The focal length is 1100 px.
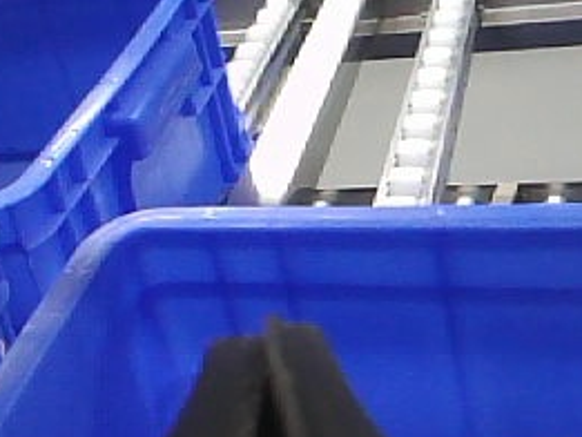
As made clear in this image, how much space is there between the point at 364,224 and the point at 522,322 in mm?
72

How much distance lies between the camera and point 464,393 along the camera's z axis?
1.524 feet

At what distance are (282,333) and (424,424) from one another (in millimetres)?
377

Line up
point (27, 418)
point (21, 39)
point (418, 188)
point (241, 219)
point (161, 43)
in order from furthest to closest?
point (21, 39) > point (418, 188) > point (161, 43) > point (241, 219) > point (27, 418)

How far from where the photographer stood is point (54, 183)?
0.520 metres

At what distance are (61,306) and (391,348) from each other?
135 mm

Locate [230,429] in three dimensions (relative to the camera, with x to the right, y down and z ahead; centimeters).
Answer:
(-0.5, 1.7, 9.3)

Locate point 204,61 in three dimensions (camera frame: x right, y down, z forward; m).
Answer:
(-0.057, -0.104, 0.717)

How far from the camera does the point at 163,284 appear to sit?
0.468 meters

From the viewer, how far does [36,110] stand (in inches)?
33.15

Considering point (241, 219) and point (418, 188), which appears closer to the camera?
point (241, 219)

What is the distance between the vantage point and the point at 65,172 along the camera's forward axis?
1.753ft

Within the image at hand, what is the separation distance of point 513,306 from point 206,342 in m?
0.133

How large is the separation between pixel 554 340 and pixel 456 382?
1.83 inches

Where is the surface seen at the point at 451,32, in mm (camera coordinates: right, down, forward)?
(141, -163, 958)

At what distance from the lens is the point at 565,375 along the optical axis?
44.6 centimetres

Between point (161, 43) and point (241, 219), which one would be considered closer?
point (241, 219)

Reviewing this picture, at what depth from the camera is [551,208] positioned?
1.362ft

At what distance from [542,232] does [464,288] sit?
0.041m

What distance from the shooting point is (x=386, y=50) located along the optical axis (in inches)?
42.15

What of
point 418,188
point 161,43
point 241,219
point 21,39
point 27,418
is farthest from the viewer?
point 21,39

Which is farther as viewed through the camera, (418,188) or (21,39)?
(21,39)

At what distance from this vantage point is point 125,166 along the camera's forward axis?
59.7cm
